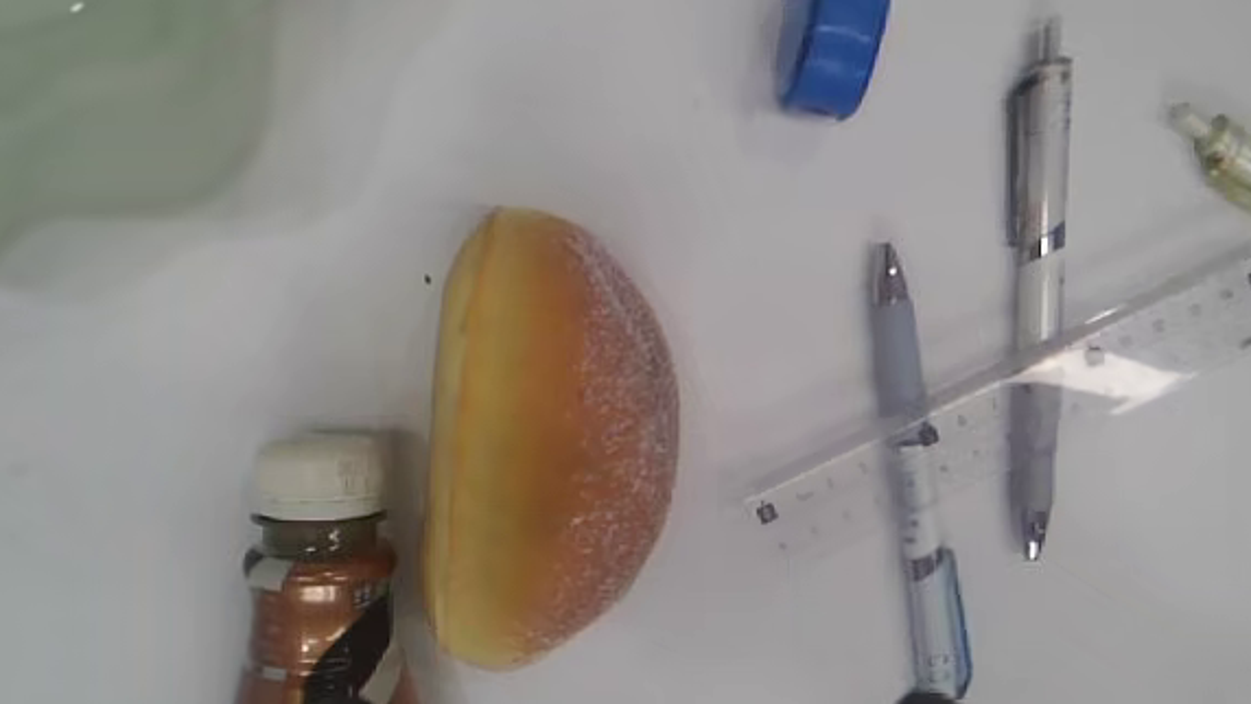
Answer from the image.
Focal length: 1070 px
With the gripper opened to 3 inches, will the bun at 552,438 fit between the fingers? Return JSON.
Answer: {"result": true}
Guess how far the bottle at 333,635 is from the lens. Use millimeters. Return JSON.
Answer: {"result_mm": 264}
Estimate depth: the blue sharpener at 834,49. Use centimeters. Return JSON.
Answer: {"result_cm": 26.1}
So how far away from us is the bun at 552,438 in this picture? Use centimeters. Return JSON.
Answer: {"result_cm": 24.4}
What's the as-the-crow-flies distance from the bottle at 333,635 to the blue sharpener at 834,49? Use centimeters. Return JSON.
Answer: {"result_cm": 18.7}
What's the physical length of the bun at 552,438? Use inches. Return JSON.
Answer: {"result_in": 4.2}
